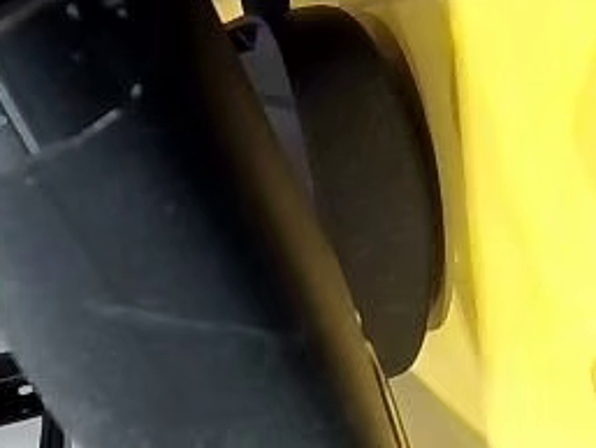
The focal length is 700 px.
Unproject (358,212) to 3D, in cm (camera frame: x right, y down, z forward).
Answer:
(1.6, -0.4, 18.4)

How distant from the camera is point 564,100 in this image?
0.145 meters

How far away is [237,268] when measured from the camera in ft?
0.212

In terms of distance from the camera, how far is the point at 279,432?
0.073 m

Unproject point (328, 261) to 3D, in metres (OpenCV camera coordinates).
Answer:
(0.003, 0.004, 0.074)

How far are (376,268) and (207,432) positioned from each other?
0.122 meters

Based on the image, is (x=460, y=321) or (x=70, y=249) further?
(x=460, y=321)

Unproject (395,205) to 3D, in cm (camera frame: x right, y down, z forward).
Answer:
(2.6, -0.6, 18.9)

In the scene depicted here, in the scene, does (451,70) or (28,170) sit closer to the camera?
(28,170)

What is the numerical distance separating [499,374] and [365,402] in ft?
0.426

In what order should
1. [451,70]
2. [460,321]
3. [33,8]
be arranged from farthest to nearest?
[460,321] → [451,70] → [33,8]

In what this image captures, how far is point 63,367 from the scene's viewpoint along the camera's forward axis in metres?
0.069

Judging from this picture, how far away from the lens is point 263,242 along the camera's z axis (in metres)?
0.065

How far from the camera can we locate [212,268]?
63 millimetres

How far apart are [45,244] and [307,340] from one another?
0.027m

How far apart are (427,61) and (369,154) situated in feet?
0.100

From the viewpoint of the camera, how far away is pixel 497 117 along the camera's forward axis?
16.7cm

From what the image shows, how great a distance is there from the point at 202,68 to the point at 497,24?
11.7 centimetres

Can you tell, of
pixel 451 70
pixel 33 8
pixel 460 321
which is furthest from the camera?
pixel 460 321

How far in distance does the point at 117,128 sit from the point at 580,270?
4.97 inches

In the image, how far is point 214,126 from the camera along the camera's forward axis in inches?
2.40

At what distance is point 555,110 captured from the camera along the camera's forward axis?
14.9 cm

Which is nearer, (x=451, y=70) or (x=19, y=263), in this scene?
(x=19, y=263)
